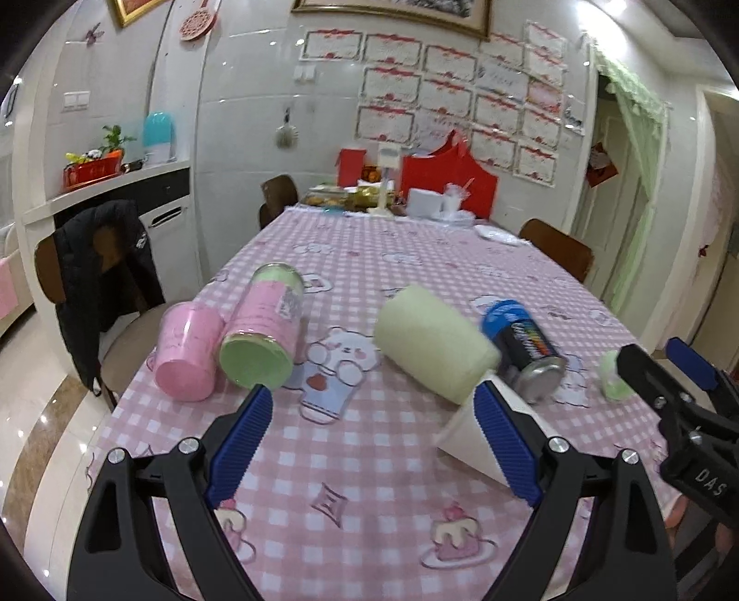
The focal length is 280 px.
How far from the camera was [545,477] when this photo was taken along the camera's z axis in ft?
0.201

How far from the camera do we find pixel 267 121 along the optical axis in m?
1.071

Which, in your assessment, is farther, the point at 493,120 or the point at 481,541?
the point at 493,120

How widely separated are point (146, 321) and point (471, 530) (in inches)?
40.42

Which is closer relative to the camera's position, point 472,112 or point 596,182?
point 472,112

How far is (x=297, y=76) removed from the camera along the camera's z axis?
0.961 metres

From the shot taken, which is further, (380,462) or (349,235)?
(349,235)

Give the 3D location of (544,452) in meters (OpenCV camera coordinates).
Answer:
(0.052, 0.043, 0.067)

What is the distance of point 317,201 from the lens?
0.891m

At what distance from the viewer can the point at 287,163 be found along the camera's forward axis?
1192 mm

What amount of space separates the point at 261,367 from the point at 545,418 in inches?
11.02

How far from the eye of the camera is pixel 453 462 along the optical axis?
19.8 centimetres

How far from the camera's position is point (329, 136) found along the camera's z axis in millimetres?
1137

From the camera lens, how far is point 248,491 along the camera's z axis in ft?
0.504

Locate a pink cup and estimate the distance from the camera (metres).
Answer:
[186,356], 0.184 metres

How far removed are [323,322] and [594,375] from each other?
15.06 inches

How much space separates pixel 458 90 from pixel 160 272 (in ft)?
5.410

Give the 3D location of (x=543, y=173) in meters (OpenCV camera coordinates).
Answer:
(0.932, -0.742, 1.216)
